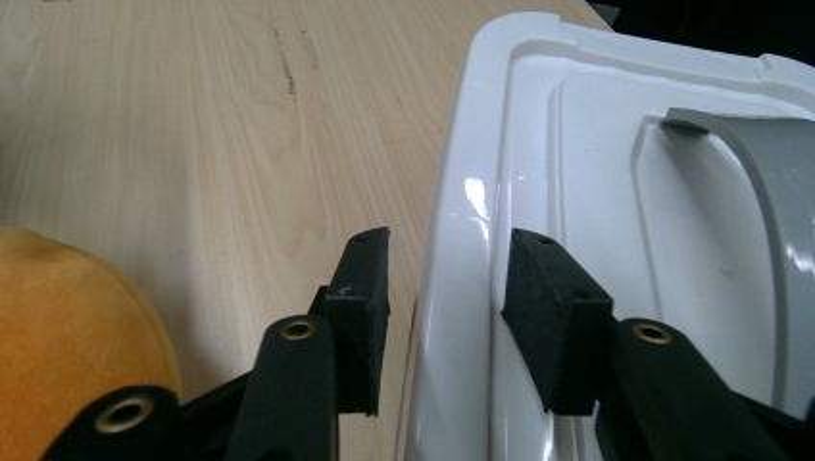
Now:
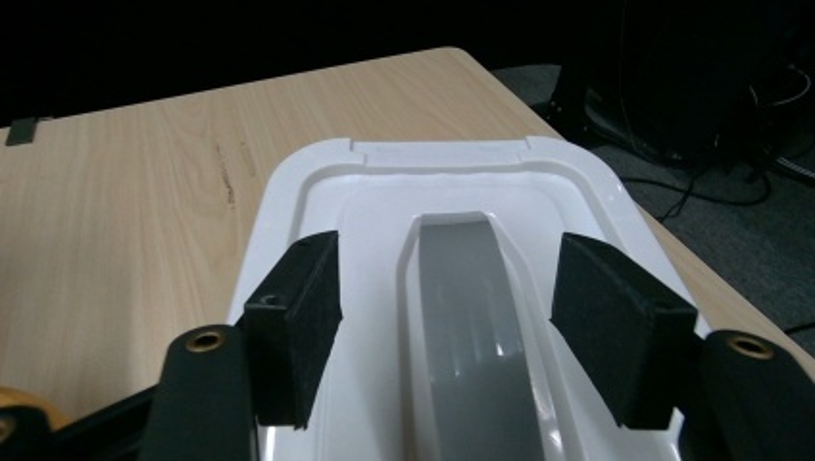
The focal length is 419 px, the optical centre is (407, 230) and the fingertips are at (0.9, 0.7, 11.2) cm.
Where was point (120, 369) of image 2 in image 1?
[179, 253]
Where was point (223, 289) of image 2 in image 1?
[288, 184]
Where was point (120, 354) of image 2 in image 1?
[178, 238]
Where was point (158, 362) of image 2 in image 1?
[219, 251]
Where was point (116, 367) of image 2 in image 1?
[175, 251]
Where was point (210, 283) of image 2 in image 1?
[272, 176]
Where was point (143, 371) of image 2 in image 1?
[203, 258]
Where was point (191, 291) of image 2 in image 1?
[251, 181]
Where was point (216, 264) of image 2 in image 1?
[278, 157]
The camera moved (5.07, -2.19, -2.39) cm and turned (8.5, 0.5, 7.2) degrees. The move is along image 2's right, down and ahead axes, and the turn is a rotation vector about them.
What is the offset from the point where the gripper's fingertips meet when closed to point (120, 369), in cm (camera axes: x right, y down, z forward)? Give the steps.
Match in image 1: (179, 253)
Lens distortion: small
Without the rotation = (179, 253) rotated by (-8.5, -0.5, -7.2) degrees = (177, 346)
Parallax in x = 177 - 120 = 57 px
Pixels from centre = 177 - 407 = -230 px
Depth = (focal length × move right - pixels from centre × move ahead) / parallax = (419 × 5.07 - (-230) × (-2.39)) / 57 = (2124.33 - 549.7) / 57 = 1574.63 / 57 = 27.6 cm
Right of the camera ≈ -19.1 cm
Down from the camera ≈ 9.3 cm
Offset = (right, down, depth) - fingertips = (-19.1, 9.3, 27.6) - (0.9, 0.7, 11.2) = (-20.0, 8.6, 16.4) cm
Between the fingers? no
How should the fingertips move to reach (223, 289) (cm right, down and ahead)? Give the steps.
Match in image 1: (288, 184)
Lens distortion: small
Without the rotation = (288, 184) rotated by (-8.5, -0.5, -7.2) degrees = (283, 262)
Parallax in x = 283 - 223 = 60 px
Pixels from centre = 283 - 407 = -124 px
Depth = (focal length × move right - pixels from centre × move ahead) / parallax = (419 × 5.07 - (-124) × (-2.39)) / 60 = (2124.33 - 296.36) / 60 = 1827.97 / 60 = 30.5 cm
Right of the camera = (x - centre x) × depth / focal length = (223 - 407) × 30.5 / 419 = -13.4 cm
Down from the camera = (y - centre y) × depth / focal length = (289 - 230) × 30.5 / 419 = 4.3 cm
Offset = (right, down, depth) - fingertips = (-13.4, 4.3, 30.5) - (0.9, 0.7, 11.2) = (-14.3, 3.6, 19.3) cm
Between the fingers? no
